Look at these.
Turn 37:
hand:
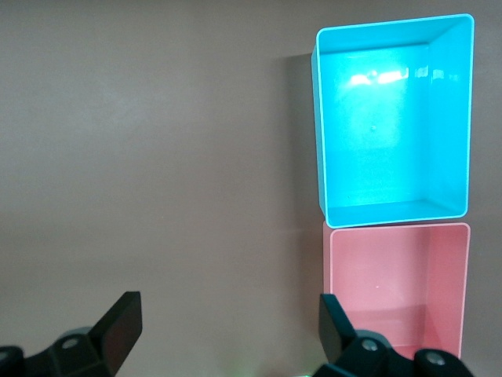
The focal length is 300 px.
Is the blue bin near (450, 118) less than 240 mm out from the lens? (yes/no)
No
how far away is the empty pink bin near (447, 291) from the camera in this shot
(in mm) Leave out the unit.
585
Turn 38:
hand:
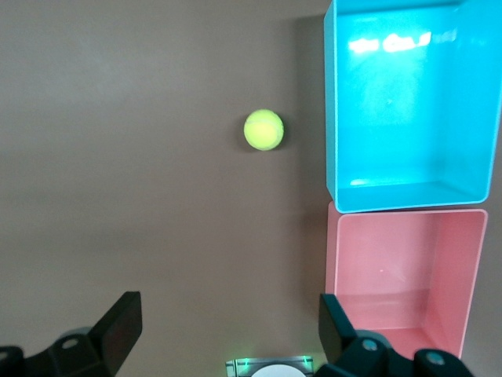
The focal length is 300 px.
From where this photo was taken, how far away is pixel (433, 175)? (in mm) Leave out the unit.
564
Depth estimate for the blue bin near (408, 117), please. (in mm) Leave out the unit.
536
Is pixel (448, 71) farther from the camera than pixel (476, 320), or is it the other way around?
pixel (476, 320)
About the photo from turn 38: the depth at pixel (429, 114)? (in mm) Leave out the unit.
534
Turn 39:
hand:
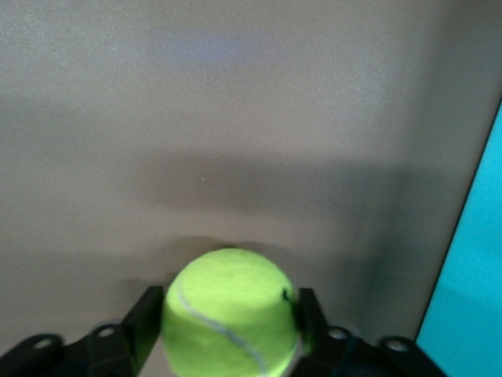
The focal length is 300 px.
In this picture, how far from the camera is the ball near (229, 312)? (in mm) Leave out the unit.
124
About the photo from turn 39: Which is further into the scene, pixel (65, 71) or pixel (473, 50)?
pixel (473, 50)
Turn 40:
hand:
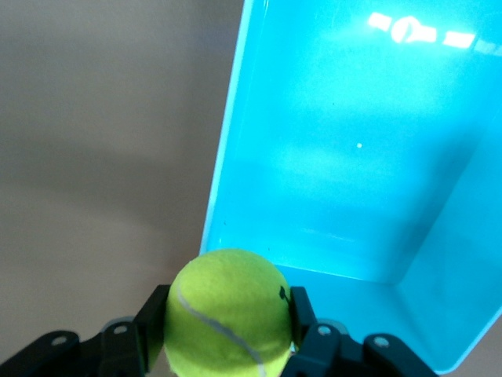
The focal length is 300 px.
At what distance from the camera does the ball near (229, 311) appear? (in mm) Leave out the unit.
125
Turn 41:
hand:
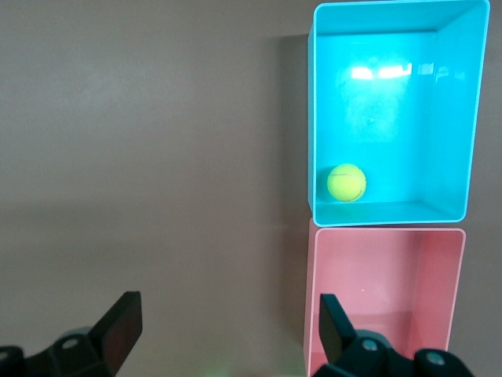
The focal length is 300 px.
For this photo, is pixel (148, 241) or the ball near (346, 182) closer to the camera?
ball near (346, 182)
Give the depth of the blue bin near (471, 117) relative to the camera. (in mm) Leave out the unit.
444
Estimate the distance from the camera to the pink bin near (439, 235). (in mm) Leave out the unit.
536
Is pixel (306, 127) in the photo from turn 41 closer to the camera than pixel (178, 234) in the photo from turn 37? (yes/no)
Yes
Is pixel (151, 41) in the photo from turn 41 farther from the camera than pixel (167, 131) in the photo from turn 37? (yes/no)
No
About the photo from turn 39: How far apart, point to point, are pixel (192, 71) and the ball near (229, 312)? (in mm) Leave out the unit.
111
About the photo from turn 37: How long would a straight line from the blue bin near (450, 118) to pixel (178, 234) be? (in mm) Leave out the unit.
551
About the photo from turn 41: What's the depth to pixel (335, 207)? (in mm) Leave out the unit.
557
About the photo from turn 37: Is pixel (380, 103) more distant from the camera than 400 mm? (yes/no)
Yes
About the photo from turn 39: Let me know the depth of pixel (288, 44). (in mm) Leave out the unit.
149
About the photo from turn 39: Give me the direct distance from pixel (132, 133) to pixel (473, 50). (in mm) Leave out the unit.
188
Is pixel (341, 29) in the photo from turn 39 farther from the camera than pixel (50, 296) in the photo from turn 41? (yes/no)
No
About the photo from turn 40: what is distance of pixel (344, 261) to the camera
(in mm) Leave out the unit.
341
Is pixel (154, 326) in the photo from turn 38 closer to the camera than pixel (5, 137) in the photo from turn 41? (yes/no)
No
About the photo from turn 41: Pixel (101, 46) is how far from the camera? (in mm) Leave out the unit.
515
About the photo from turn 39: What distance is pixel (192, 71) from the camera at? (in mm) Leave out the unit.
145
